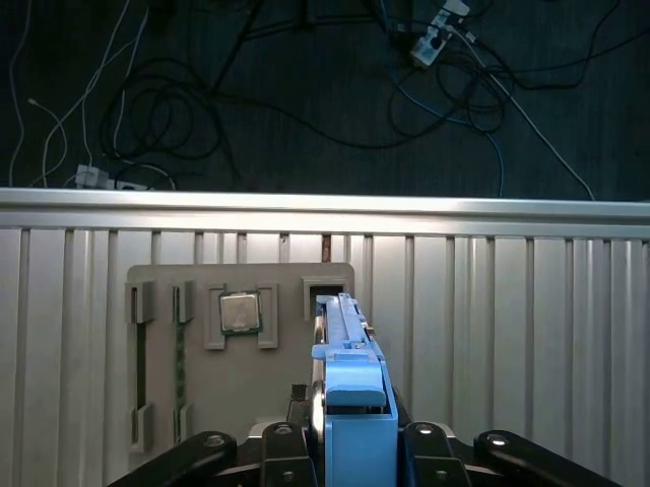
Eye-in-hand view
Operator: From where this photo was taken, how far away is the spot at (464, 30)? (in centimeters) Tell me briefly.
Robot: Roughly 128.1 cm from the viewpoint.
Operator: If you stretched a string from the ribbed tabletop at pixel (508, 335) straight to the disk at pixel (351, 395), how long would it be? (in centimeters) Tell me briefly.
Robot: Around 32.4 cm.
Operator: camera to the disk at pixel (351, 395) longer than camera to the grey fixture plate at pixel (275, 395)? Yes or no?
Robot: No
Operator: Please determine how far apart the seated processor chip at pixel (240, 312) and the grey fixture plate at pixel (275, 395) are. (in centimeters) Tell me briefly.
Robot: My estimate is 8.3 cm.
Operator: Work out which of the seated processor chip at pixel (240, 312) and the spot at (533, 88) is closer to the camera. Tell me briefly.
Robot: Going with the seated processor chip at pixel (240, 312).
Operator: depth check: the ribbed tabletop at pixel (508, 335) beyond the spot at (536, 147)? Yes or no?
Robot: No
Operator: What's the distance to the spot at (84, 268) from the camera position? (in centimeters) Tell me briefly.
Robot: The depth is 36.8 cm.
